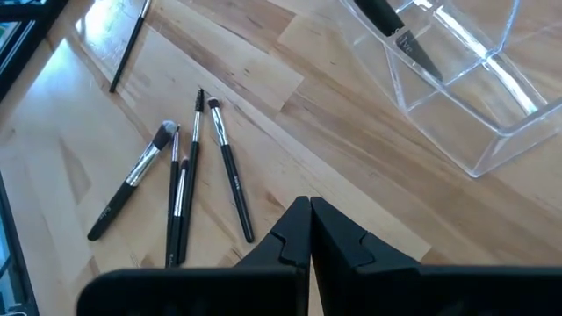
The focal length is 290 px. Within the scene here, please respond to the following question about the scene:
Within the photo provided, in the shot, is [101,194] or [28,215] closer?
[101,194]

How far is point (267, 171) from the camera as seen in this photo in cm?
22.3

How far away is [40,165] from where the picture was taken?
1.257 feet

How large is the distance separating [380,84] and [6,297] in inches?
17.30

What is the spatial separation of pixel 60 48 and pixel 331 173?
1.652 feet

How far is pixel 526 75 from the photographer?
6.44 inches

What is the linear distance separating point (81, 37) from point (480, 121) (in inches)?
20.76

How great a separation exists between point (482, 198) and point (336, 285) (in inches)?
5.12

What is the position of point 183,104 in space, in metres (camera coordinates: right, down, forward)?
(-0.104, -0.055, 0.287)

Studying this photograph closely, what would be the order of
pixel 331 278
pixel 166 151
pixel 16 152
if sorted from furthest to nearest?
pixel 16 152 → pixel 166 151 → pixel 331 278

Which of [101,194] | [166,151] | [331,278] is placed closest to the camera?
[331,278]

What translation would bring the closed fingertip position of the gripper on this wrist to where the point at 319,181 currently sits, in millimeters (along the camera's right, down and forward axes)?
(13, -3, 94)

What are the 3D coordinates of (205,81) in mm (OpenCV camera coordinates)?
(-79, -77, 281)

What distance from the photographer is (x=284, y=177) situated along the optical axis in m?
0.215

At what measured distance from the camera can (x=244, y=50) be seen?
0.269 meters

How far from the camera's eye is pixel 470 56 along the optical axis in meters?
0.179

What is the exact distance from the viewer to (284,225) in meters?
0.079

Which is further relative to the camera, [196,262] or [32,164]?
[32,164]

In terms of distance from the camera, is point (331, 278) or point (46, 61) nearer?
point (331, 278)

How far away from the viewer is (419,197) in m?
0.172

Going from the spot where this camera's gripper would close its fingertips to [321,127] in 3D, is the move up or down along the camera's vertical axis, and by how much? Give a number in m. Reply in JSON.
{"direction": "up", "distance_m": 0.042}

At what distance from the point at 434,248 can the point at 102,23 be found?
499mm

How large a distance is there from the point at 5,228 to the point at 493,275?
53.2 cm

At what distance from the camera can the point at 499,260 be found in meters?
0.148

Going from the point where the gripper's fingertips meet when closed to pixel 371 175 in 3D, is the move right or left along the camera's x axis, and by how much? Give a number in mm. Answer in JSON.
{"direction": "right", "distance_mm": 46}

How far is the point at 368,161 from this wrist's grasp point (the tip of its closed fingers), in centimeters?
9.5

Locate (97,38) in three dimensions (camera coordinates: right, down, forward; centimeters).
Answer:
(-27.0, -17.3, 40.5)
